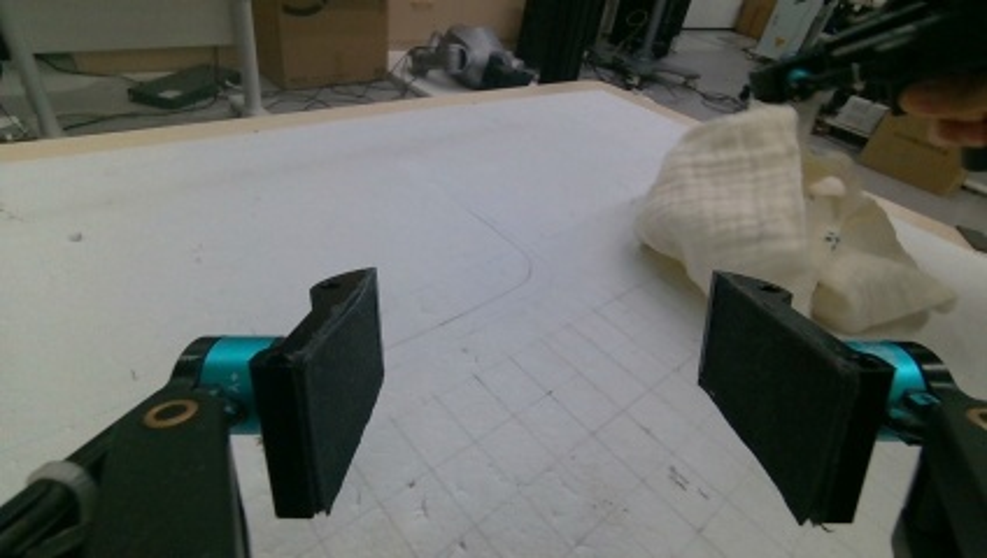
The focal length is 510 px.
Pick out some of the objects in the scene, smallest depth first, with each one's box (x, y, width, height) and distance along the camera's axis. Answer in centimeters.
black electronic device: [0, 270, 384, 288]; 6.4 cm
black electronic device: [128, 65, 112, 44]; 190.3 cm
brown cardboard box: [254, 0, 135, 88]; 208.6 cm
brown cardboard box: [859, 116, 107, 79]; 240.6 cm

